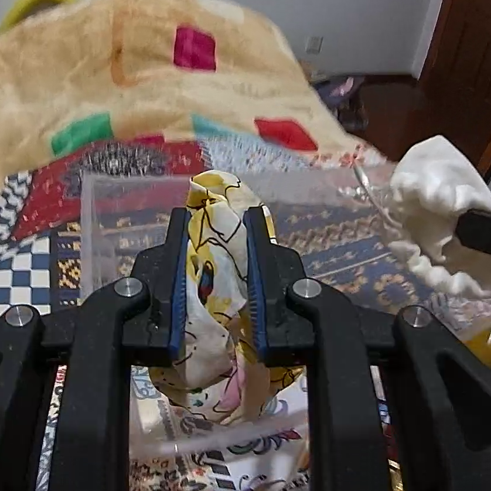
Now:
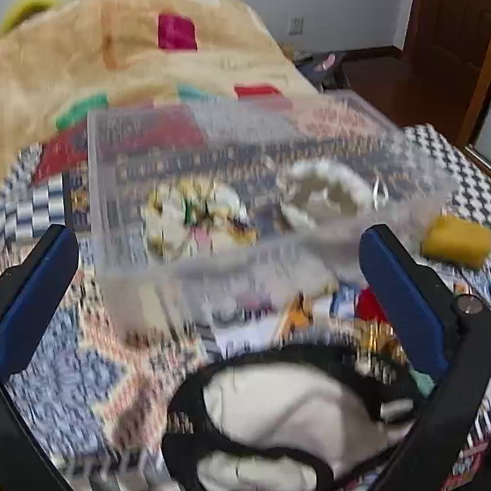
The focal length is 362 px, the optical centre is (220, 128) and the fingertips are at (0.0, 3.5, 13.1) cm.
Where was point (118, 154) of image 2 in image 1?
[118, 216]
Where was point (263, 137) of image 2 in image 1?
[286, 193]
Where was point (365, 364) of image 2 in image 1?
out of view
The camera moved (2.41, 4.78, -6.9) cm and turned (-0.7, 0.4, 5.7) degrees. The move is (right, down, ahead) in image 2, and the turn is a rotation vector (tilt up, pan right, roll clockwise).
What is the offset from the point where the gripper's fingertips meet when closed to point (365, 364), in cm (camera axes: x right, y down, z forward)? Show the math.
In image 1: out of view, so can't triangulate
Depth by eye ≈ 13.7 cm
Right of the camera ≈ 7.0 cm
Down from the camera ≈ 11.4 cm
From the fingertips = (right, down, depth) − fingertips = (7.0, 11.4, 13.7) − (0.0, 3.5, 13.1) = (7.0, 7.9, 0.6) cm
If I closed now, would that point be between the fingertips? no
